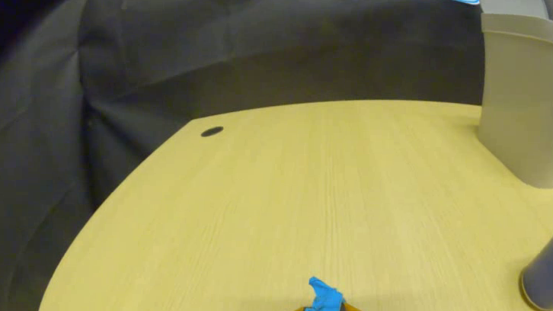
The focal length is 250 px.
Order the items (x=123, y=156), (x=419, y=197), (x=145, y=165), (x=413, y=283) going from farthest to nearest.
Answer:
1. (x=123, y=156)
2. (x=145, y=165)
3. (x=419, y=197)
4. (x=413, y=283)

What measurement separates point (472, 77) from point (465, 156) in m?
0.410

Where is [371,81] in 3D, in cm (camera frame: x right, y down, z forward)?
(23.8, -23.4, 59.3)

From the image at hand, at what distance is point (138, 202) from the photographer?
363 millimetres

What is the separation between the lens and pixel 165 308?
0.171 metres

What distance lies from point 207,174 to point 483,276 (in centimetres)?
40.0

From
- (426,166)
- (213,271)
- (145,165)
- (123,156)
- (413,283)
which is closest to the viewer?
(413,283)

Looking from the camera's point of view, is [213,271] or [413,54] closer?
[213,271]

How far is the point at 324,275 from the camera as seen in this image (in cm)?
17.8

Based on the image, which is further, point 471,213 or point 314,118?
point 314,118

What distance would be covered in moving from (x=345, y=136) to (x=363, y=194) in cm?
18.6

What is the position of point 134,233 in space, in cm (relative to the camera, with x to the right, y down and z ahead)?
(-20.8, 10.9, 28.9)

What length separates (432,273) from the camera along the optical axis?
0.492ft

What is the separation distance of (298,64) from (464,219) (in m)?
0.558

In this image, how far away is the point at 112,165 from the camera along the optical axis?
2.908 feet

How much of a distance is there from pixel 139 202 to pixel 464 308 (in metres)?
0.458

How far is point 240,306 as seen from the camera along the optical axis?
16.4 centimetres

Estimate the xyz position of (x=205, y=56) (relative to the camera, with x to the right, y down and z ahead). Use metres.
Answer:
(-0.209, -0.328, 0.624)

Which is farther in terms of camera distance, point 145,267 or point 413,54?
point 413,54

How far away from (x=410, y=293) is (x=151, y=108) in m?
0.858

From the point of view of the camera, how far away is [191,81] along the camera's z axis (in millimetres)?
673

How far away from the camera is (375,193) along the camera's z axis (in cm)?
26.5

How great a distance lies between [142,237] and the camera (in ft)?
0.906
